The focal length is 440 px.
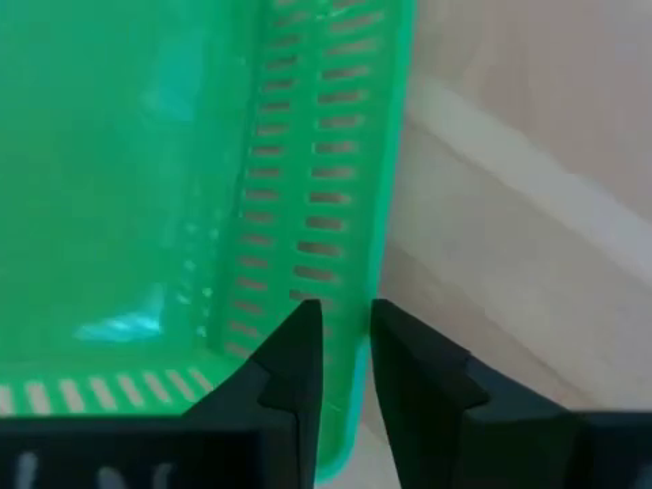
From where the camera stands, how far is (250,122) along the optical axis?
0.152 meters

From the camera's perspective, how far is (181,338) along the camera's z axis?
15.2cm

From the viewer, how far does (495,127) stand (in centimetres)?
12.5

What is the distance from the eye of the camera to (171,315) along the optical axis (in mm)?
151

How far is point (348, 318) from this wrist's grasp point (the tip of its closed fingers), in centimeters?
0.6

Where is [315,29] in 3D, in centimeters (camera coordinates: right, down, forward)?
(-0.3, -6.8, 13.7)

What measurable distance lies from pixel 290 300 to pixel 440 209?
53mm

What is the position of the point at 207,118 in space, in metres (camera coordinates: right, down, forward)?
(-0.041, -0.043, 0.147)

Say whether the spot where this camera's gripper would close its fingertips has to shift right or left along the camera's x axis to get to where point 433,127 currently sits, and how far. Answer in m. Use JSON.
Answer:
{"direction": "right", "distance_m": 0.025}

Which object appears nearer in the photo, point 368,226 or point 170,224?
point 368,226

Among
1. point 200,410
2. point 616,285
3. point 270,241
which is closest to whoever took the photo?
point 200,410

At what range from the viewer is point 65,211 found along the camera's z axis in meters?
0.134

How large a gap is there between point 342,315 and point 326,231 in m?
0.026

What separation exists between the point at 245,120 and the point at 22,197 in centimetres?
7.4

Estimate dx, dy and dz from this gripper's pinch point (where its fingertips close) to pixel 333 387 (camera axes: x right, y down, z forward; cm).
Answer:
(-0.5, 1.8, 0.2)

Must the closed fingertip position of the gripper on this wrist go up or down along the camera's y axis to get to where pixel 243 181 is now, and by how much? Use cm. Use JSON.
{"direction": "up", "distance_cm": 4.1}

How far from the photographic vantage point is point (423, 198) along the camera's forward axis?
5.07 inches

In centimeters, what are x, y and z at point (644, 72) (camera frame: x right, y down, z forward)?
(8.5, -4.6, 11.8)

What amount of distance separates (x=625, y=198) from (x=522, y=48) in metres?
0.050

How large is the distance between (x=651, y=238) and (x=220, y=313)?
13.1 centimetres

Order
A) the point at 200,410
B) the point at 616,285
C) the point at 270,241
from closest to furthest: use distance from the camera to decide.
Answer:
the point at 200,410
the point at 616,285
the point at 270,241

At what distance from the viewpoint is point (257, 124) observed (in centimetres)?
15.0

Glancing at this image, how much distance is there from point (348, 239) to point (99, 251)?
82 mm

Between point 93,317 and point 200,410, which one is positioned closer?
point 200,410

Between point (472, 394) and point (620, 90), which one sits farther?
point (620, 90)

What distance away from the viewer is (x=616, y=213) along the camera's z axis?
118 mm

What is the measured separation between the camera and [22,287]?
0.429ft
